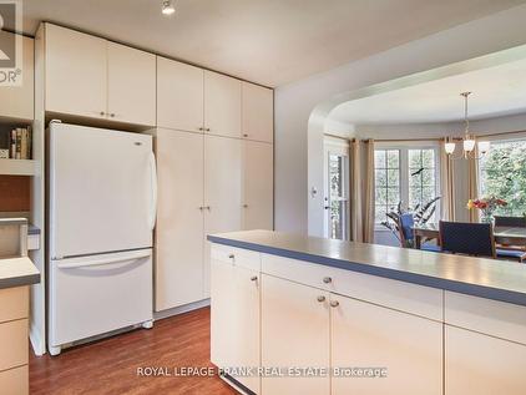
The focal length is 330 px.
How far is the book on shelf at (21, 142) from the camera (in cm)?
260.0
